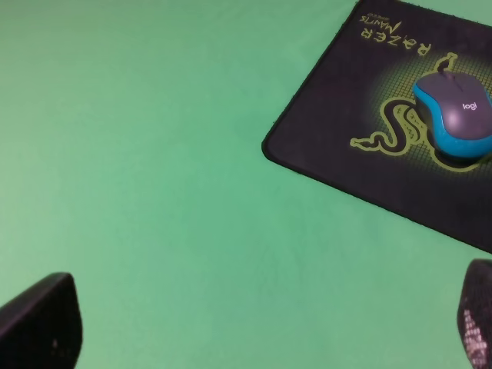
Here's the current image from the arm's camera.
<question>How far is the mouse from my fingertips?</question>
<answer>33.3 centimetres</answer>
